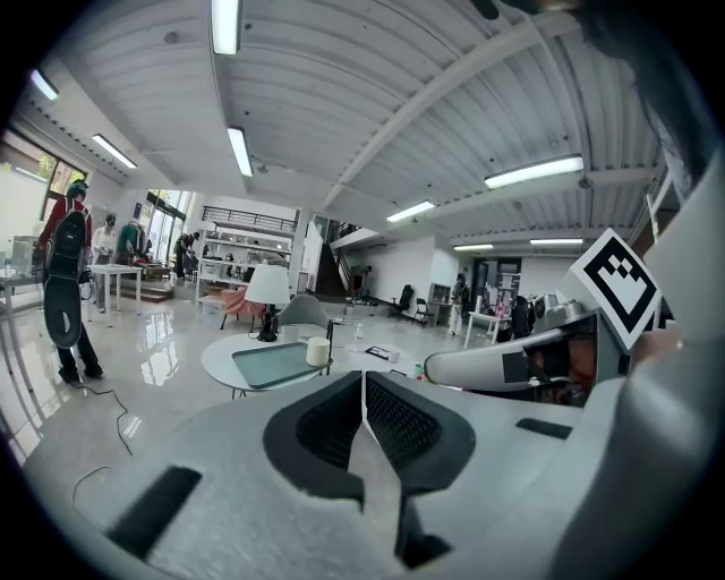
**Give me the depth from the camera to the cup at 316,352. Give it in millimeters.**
591 mm

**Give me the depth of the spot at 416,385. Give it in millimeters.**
84 mm

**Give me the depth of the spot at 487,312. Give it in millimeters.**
2734 mm

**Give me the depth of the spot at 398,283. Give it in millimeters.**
5559 mm

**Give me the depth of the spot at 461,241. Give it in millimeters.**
4744 mm

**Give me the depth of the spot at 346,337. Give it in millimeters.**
3006 mm

